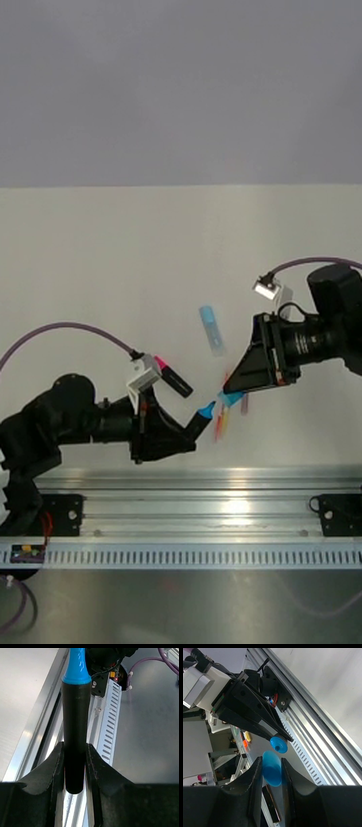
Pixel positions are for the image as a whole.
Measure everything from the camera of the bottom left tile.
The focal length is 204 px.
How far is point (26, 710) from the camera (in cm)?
32.2
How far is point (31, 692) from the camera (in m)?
0.340
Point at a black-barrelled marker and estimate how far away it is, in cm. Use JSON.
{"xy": [74, 726], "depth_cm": 11.2}
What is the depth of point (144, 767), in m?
0.425
